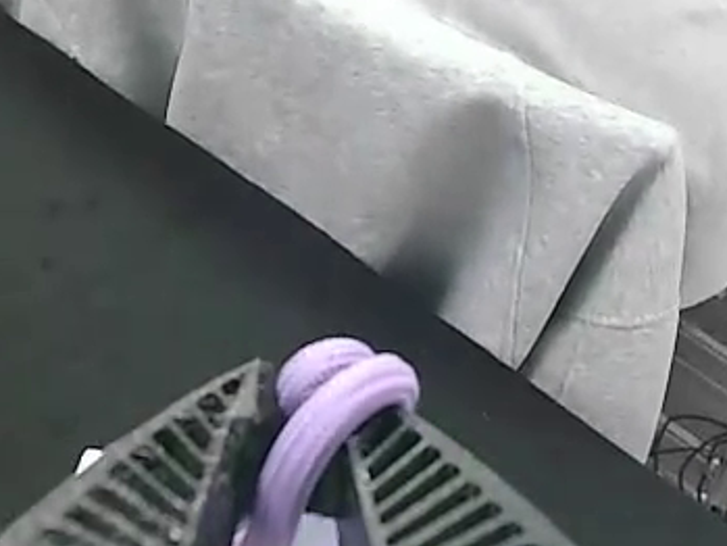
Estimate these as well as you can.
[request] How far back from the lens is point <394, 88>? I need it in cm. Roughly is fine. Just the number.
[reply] 48
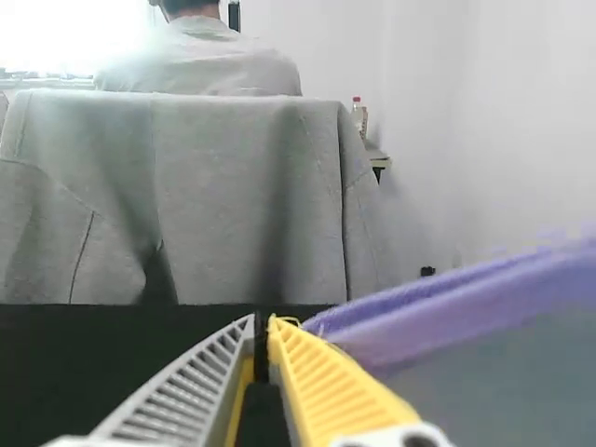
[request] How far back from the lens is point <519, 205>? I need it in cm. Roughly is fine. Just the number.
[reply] 134
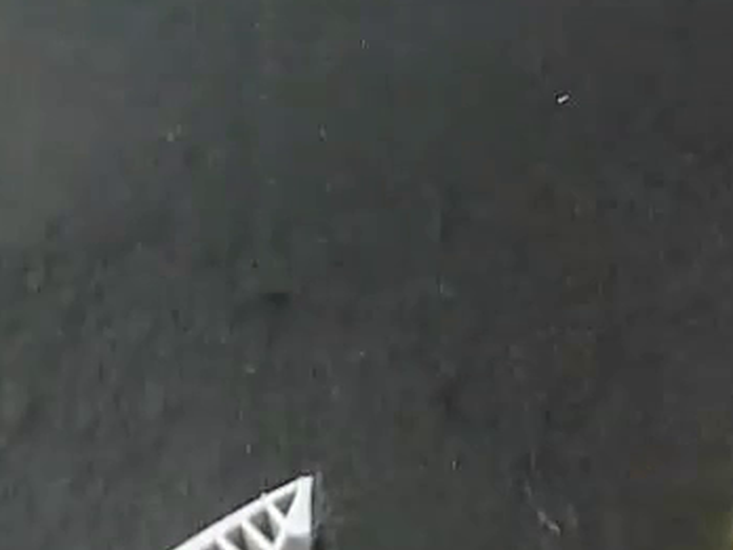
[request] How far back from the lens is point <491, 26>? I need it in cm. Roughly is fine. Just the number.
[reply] 32
